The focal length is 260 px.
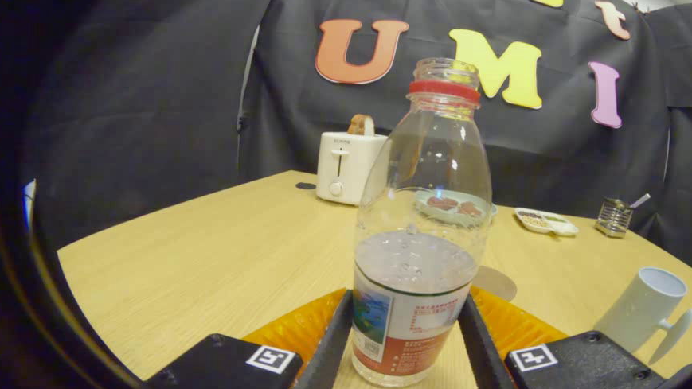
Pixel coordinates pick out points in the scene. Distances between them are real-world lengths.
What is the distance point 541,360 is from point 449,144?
10.3 cm

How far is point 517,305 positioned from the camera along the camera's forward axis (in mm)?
216

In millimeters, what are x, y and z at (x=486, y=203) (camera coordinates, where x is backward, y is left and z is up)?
(-100, -60, -4)

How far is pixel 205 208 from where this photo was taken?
0.47m

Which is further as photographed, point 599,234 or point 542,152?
point 542,152

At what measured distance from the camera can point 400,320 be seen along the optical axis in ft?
0.35

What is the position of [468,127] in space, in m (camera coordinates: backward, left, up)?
(-0.101, -0.052, 0.034)

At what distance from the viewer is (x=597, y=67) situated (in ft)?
1.65

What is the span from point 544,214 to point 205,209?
2.529 feet

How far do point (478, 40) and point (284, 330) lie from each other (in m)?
0.96

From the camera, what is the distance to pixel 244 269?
28.5cm

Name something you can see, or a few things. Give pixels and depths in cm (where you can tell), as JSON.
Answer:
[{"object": "metal holder", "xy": [613, 217], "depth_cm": 39.2}, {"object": "orange coaster", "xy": [294, 329], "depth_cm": 10.4}, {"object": "white toaster", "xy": [347, 166], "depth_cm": 52.4}, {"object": "clear bottle", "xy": [420, 237]}, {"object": "wooden table", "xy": [205, 262], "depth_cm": 28.6}, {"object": "small plate", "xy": [546, 221], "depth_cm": 45.7}]

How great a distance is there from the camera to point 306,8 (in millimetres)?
759

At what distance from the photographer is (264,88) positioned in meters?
0.86

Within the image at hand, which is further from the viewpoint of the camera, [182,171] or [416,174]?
[182,171]

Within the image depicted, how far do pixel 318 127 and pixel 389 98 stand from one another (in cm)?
25.1

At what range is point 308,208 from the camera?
0.51 m

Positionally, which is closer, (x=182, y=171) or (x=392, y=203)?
(x=392, y=203)
